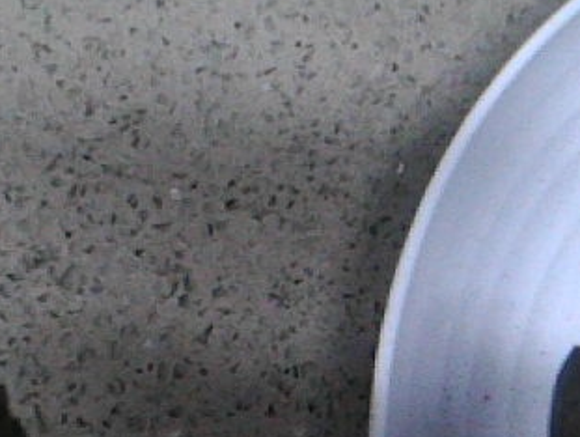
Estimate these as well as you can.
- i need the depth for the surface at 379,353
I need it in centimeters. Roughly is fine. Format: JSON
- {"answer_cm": 15}
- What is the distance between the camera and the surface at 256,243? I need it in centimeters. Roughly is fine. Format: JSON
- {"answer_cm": 18}
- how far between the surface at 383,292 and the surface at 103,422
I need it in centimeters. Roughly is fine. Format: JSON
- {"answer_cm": 6}
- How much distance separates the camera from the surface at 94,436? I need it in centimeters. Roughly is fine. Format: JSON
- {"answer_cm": 17}
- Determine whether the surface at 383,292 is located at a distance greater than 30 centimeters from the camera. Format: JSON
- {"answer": false}
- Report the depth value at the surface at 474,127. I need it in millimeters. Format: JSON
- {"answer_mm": 158}
